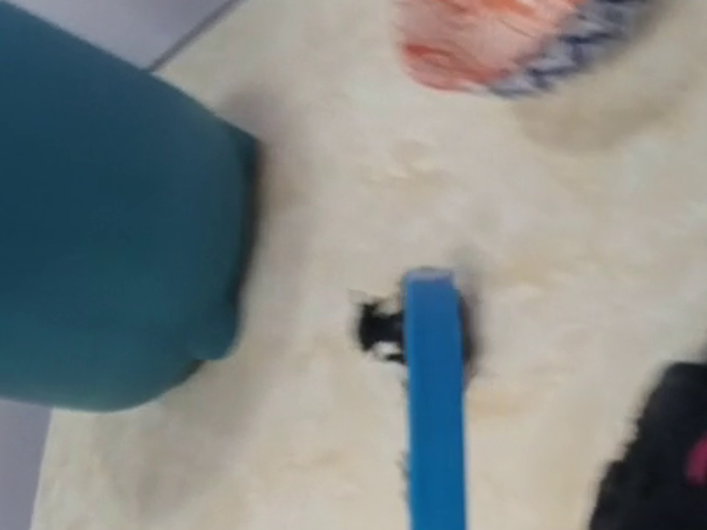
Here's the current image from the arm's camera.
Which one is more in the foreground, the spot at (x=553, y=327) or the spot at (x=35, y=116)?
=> spot at (x=553, y=327)
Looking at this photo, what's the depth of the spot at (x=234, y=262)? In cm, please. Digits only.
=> 49.6
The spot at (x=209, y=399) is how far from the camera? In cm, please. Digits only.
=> 50.5
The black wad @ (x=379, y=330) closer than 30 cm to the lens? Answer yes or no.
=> no
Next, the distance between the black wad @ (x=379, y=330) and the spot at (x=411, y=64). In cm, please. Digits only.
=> 10.9
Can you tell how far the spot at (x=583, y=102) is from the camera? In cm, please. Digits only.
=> 33.3
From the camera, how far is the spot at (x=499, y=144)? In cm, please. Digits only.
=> 36.6
